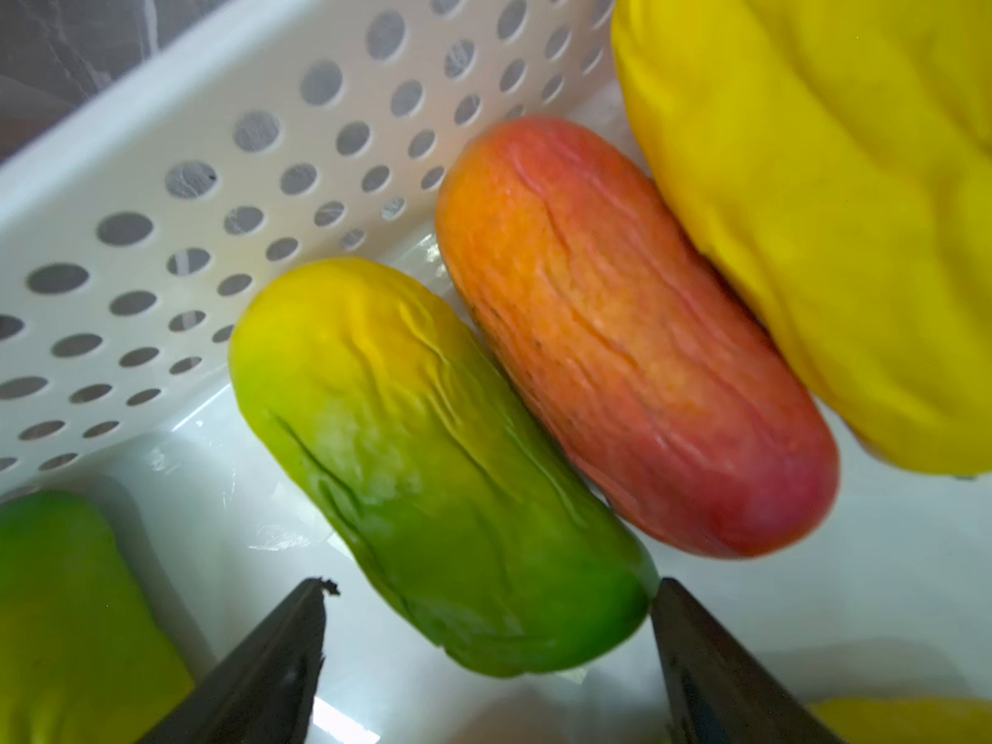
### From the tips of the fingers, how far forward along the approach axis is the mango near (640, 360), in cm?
approximately 1.4 cm

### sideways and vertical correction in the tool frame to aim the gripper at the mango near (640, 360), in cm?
right: 3.0 cm and up: 5.0 cm

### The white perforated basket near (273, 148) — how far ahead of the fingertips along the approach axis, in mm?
approximately 29 mm

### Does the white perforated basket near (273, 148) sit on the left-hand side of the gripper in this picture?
yes

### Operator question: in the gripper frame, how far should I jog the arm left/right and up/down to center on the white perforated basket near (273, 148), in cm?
left: 4.4 cm and up: 8.7 cm

